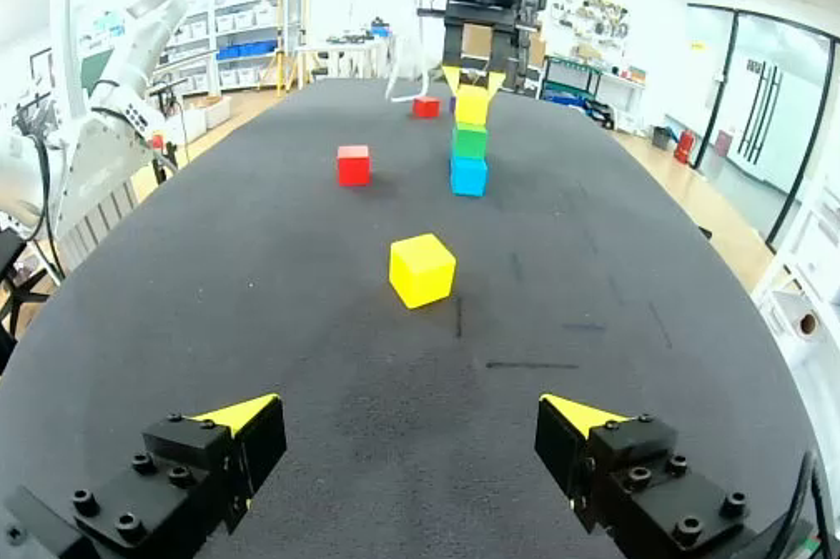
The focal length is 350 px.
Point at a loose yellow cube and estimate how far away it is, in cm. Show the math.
Position in the image: (421, 270)
Edge pixels: (412, 236), (432, 303)
Span in pixels = √((432 − 412)² + (303 − 236)²) = 70 px
Physical span ≈ 4.3 cm
Depth = focal length × physical span ÷ span in pixels = 350 × 4.3 ÷ 70 = 21.5 cm
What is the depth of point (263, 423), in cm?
8.3
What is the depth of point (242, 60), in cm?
379.8
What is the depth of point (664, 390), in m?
0.174
